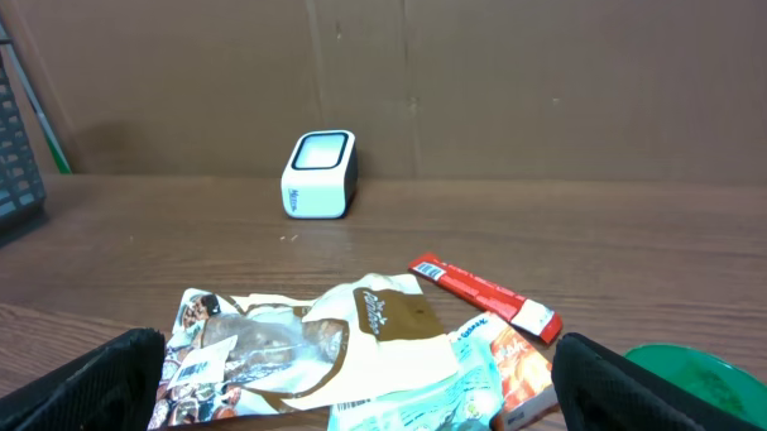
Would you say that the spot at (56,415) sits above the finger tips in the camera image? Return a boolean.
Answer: False.
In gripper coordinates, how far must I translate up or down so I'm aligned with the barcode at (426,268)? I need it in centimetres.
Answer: Down 16.7 centimetres.
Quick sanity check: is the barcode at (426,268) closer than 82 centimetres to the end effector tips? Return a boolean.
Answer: True
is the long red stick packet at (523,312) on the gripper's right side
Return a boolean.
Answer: True
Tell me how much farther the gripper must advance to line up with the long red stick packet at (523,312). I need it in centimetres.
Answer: 20.1 centimetres.
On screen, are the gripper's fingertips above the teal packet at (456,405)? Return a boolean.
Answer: True.
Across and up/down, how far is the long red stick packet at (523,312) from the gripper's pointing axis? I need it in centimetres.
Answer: Right 13.6 centimetres, down 15.5 centimetres.
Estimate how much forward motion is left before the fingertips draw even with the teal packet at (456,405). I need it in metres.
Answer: 0.098 metres.
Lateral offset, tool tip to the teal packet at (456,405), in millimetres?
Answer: Right 57 millimetres.
